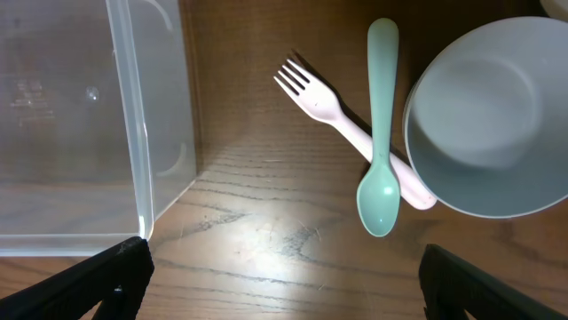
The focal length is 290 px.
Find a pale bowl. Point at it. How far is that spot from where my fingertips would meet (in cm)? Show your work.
Where the fingertips would meet: at (280, 264), depth: about 9.5 cm
Pale bowl: at (492, 120), depth: about 21.5 cm
Ahead = object depth - fingertip depth = 21.5 - 9.5 = 12.0 cm
Right of the fingertips: about 15.9 cm
Down from the fingertips: about -6.4 cm
Total distance = sqrt(ahead^2 + right^2 + down^2) = sqrt(12.0^2 + 15.9^2 + (-6.4)^2) = 20.9 cm
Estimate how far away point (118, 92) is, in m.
0.240
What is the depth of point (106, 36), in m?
0.231
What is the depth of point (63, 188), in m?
0.265
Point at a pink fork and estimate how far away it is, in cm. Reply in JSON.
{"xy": [337, 116], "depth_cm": 22.3}
